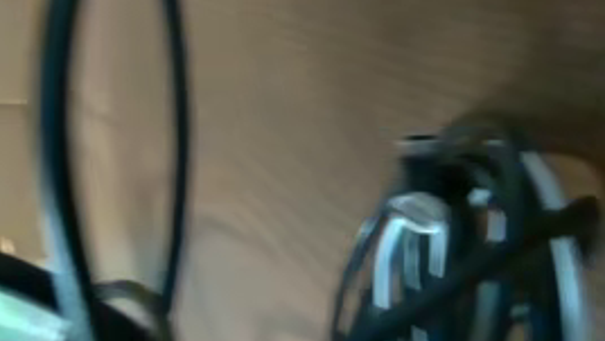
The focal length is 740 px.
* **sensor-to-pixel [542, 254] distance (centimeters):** 15.5
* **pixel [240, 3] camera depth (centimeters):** 34.5
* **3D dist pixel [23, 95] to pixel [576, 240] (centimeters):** 86.6
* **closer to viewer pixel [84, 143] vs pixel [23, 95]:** pixel [84, 143]
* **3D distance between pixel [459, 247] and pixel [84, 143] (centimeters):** 56.6
